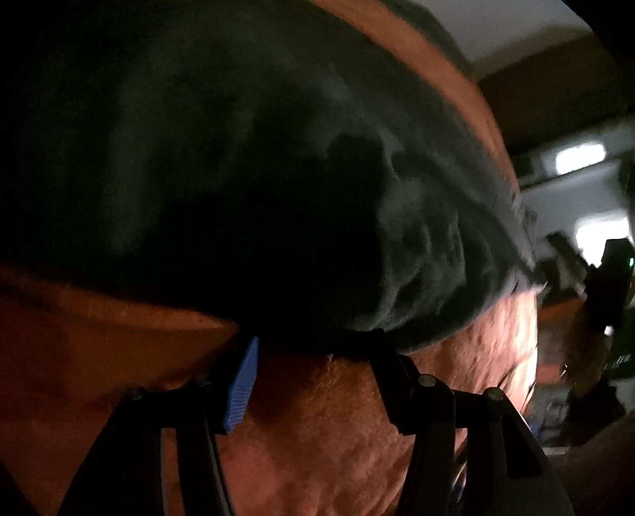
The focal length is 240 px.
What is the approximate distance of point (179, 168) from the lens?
3.37 inches

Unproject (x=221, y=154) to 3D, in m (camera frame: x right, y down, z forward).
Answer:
(-0.040, -0.049, 0.092)

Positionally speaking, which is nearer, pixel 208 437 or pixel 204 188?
pixel 208 437

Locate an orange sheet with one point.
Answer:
[326, 436]

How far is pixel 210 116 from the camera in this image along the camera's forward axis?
0.290 ft

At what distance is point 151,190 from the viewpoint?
0.268 ft

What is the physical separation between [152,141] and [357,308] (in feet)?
0.384

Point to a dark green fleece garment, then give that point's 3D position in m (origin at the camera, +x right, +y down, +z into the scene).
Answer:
[246,167], at (-0.029, -0.044, 0.096)

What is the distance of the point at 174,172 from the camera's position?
0.279ft

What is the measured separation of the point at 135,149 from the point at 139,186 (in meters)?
0.018

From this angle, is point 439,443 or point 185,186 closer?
point 439,443

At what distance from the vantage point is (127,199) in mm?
76

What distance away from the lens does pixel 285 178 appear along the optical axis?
0.102m

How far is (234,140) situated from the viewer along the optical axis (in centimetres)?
9.3

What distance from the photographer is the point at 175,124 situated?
0.267ft

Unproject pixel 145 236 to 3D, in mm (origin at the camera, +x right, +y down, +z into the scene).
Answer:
(-70, -13, 83)

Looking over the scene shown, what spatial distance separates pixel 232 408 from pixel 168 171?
95 millimetres

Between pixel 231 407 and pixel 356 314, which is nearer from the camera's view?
pixel 231 407

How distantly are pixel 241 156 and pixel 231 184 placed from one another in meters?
0.014
